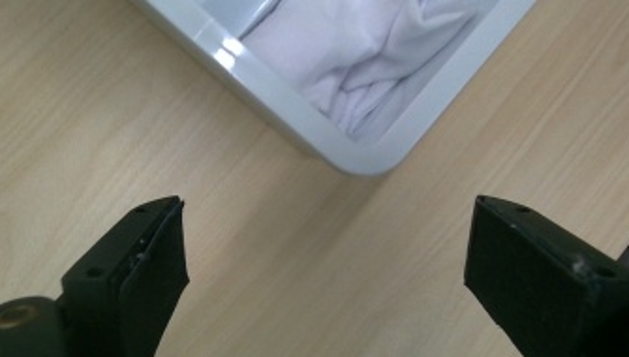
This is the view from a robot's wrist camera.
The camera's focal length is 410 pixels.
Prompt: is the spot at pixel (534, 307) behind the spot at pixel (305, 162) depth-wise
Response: No.

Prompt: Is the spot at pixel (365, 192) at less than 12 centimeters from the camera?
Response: No.

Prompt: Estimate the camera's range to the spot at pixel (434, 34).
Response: 19.1 centimeters.

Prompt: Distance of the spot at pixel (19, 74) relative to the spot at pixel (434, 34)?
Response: 19.0 centimeters.

